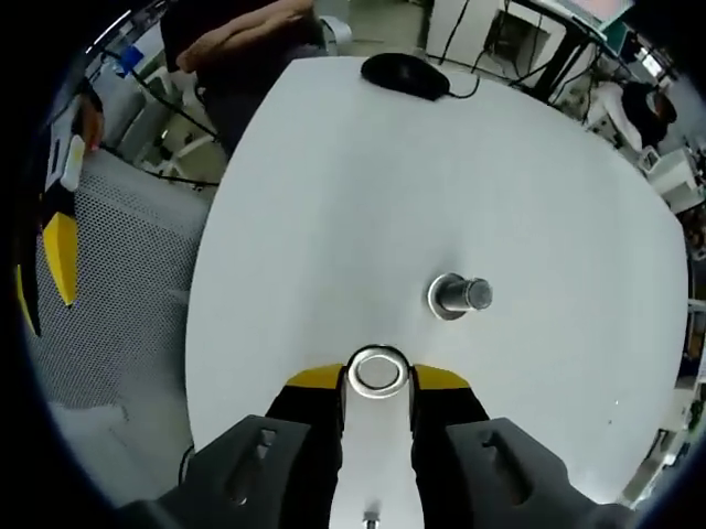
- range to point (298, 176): 21 cm.
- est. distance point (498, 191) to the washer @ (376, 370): 21 cm.
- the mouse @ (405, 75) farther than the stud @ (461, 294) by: 7 cm.
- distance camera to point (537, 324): 18 cm.
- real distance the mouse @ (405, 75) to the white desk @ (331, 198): 18 cm.
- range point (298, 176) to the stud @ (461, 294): 18 cm.
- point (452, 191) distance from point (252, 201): 20 cm.
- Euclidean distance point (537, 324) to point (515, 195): 14 cm.
